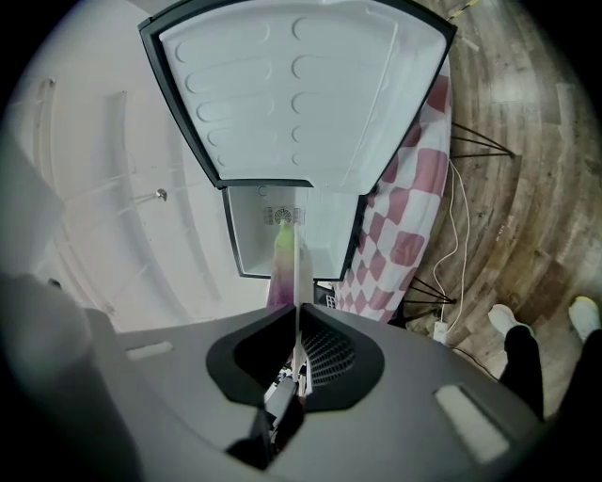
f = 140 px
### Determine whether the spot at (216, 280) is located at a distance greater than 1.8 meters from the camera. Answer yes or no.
Yes.

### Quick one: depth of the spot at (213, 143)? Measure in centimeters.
25.6 centimeters.

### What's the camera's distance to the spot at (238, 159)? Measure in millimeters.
303 millimeters.

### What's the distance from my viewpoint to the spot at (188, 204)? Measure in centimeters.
276.5 centimeters.

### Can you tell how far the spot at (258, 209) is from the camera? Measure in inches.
26.9 inches.

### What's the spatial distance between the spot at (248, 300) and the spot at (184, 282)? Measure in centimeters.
173.0 centimeters.

